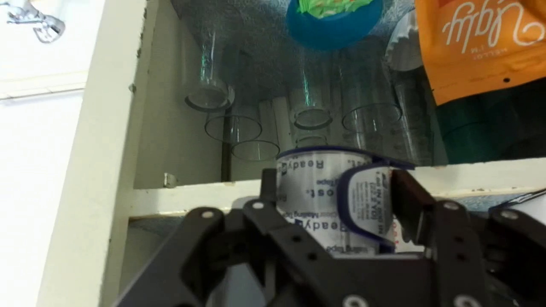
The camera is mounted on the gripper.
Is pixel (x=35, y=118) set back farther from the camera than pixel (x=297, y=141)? yes
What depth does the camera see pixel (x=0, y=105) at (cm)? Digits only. 74.6
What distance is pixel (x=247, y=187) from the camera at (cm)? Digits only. 24.0
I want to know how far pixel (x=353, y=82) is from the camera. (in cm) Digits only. 46.8
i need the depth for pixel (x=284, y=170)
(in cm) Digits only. 15.8
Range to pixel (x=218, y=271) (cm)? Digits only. 11.7
